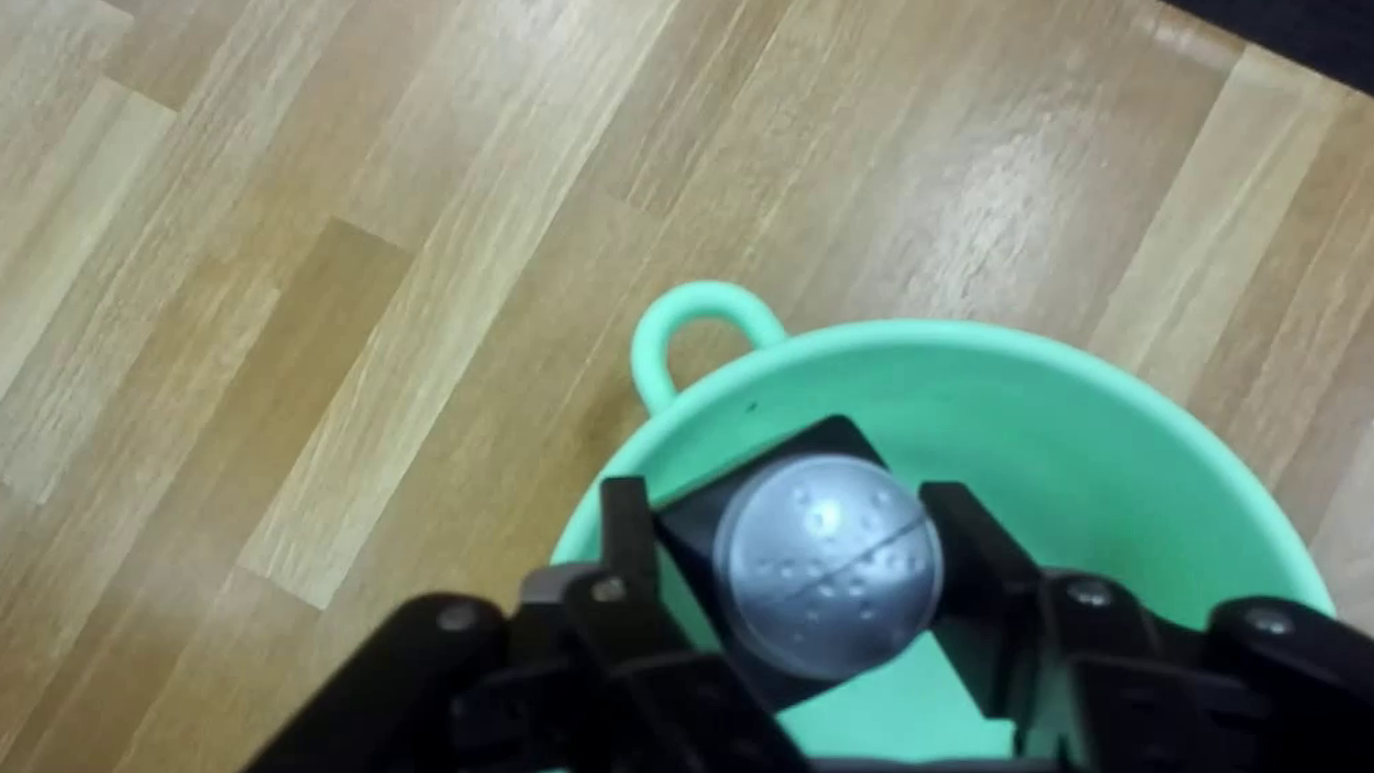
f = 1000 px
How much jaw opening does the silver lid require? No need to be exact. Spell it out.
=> three centimetres
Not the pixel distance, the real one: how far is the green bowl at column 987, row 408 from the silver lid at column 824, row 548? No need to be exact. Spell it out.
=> nine centimetres
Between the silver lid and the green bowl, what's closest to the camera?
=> the silver lid
